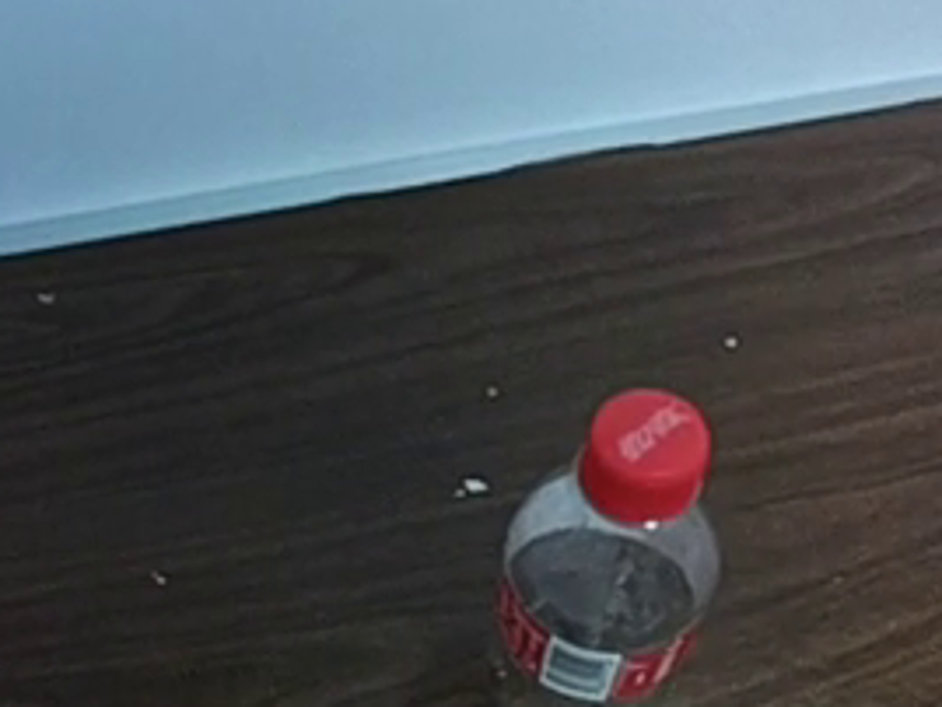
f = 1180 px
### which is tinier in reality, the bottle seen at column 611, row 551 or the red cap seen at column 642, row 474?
the red cap

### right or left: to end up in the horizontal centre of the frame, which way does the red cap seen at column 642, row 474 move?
left

